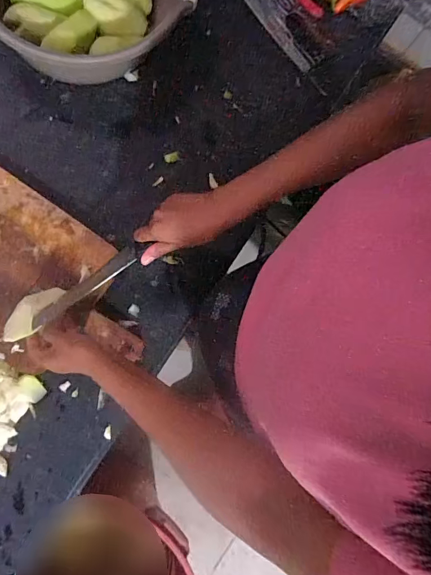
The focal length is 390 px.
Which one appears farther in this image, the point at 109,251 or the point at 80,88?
the point at 80,88

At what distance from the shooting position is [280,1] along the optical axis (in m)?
0.798

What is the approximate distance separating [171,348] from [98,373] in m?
0.188

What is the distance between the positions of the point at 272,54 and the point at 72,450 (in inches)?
31.73

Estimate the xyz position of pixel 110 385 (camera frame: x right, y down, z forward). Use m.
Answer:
(-0.127, 0.110, 0.443)

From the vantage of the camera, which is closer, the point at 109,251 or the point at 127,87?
the point at 109,251

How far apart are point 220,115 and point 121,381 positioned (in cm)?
53.6

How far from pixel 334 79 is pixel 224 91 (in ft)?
0.728

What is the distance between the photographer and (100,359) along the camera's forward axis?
45.5 centimetres

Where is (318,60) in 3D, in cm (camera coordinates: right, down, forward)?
(19.4, -46.4, 79.7)

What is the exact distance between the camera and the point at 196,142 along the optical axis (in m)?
0.705

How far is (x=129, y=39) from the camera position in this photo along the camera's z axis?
64.5cm

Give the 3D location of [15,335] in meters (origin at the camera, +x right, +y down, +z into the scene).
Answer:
(-0.295, 0.068, 0.527)

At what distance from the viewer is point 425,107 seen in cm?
42.9

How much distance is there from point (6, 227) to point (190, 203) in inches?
11.79

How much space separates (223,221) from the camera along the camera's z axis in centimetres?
50.6

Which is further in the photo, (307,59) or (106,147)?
(307,59)

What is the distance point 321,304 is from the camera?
0.286 meters

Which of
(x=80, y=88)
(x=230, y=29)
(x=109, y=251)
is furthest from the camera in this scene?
(x=230, y=29)

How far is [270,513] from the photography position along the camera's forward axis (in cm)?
34.7

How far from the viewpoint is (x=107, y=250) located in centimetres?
59.6

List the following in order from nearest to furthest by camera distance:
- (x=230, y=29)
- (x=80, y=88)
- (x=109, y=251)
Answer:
1. (x=109, y=251)
2. (x=80, y=88)
3. (x=230, y=29)

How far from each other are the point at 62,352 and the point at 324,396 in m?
0.338
